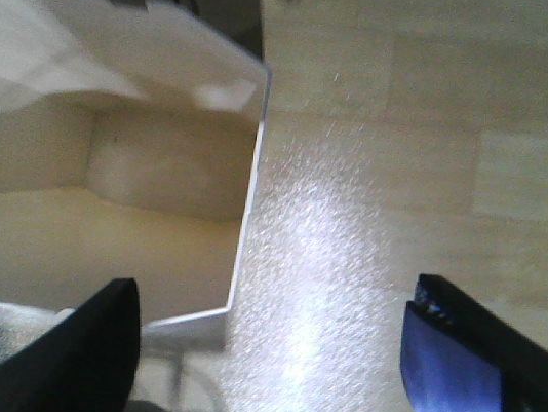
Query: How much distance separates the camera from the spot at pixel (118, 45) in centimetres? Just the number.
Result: 41.3
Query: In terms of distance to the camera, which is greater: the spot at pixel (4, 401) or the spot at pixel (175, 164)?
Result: spot at pixel (175, 164)
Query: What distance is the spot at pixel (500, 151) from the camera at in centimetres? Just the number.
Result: 74.7
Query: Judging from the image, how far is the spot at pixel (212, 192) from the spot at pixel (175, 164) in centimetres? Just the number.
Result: 7.2
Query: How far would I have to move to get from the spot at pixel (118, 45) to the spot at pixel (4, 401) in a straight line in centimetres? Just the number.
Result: 38.9
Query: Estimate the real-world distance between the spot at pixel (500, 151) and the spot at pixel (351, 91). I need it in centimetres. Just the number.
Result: 23.5
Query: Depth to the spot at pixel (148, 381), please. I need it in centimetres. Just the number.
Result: 75.6
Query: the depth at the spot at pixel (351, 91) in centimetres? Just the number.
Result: 76.3
